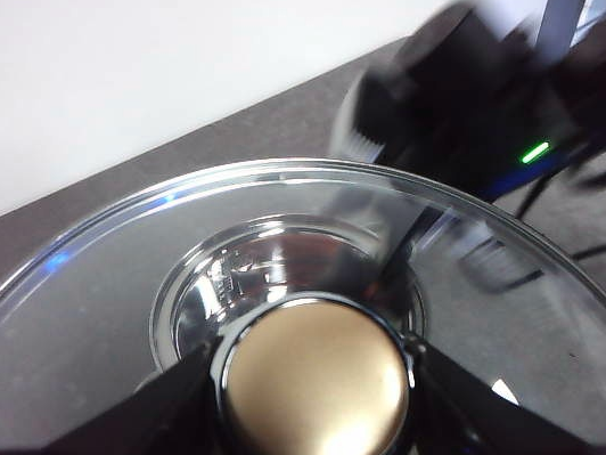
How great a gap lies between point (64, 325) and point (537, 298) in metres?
0.153

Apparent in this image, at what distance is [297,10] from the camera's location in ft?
3.060

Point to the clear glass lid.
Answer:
(88, 302)

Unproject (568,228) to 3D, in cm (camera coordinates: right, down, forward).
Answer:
(36.2, 0.2, 70.1)

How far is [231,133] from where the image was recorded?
916mm

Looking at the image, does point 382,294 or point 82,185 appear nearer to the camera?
point 382,294

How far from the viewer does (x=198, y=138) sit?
90.8 centimetres

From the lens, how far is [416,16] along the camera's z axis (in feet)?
3.803

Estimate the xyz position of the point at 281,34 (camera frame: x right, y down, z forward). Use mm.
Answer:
(-37, -344, 941)

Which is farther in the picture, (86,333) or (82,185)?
(82,185)

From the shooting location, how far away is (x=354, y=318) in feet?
0.359

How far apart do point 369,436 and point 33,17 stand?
731 millimetres

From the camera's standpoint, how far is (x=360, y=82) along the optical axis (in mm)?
322

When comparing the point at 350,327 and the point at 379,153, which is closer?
the point at 350,327

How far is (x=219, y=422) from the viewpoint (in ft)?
0.329

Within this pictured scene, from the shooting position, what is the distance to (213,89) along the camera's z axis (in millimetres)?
908

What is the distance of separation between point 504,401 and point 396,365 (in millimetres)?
21

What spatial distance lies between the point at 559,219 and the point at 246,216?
0.652 meters
